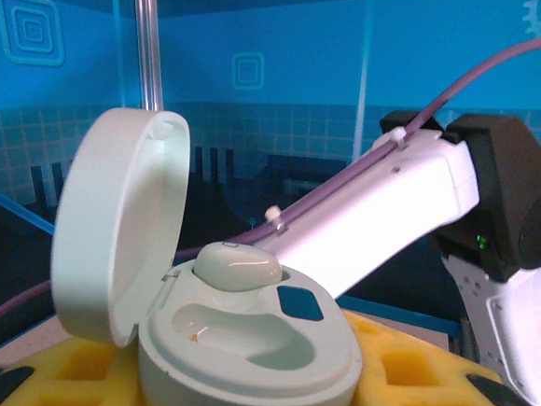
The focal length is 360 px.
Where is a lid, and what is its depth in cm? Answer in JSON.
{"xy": [110, 242], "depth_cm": 4.9}
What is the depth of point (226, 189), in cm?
88.8
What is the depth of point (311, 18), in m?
0.697
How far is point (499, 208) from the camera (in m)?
0.218
